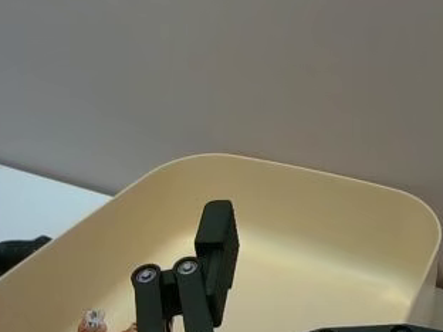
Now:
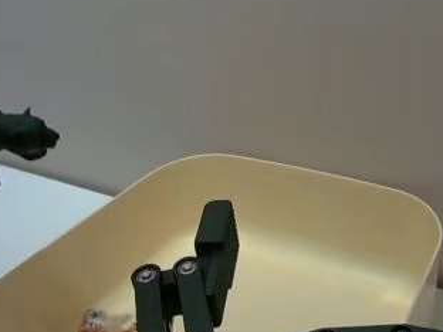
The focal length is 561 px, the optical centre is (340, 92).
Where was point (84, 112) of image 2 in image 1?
[83, 112]
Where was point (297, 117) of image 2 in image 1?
[297, 116]
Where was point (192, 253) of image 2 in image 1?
[192, 253]
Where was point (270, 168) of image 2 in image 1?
[269, 167]
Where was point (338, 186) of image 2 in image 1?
[338, 186]
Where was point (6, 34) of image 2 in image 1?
[5, 34]
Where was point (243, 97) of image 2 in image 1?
[243, 96]
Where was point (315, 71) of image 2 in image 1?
[315, 71]
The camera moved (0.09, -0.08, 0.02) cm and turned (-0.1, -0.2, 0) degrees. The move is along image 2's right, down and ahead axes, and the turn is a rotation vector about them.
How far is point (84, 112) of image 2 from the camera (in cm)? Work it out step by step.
Same point in image 1: (83, 112)
Lens distortion: small
Without the rotation = (83, 112) rotated by (0.1, 0.2, 0) degrees = (85, 111)
Shift in x = 85 − 84 = 1 px, too small to triangulate
Depth by eye ≈ 54.2 cm
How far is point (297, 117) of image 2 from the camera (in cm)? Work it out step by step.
Same point in image 1: (297, 116)
Lens distortion: small
Without the rotation = (297, 116) rotated by (0.1, 0.2, 0) degrees = (299, 115)
Shift in x = 299 − 297 = 2 px, too small to triangulate
Depth by eye ≈ 42.7 cm
